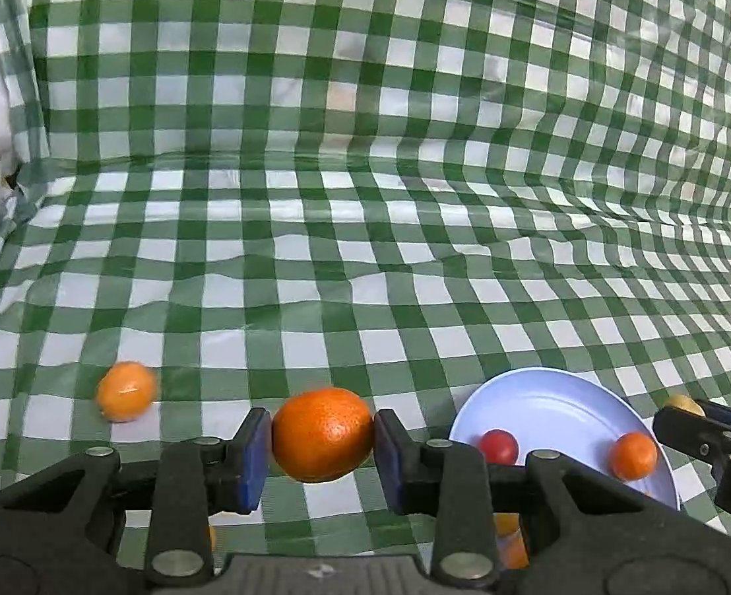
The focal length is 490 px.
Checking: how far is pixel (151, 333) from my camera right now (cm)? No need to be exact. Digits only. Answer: 34
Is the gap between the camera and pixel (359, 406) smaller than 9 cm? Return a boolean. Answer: False
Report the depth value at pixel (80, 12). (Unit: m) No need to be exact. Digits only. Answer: 0.37
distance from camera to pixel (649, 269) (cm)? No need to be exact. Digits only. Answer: 57
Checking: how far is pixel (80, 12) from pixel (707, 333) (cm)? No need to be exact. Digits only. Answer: 79
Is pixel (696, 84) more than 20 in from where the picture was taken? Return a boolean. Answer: True
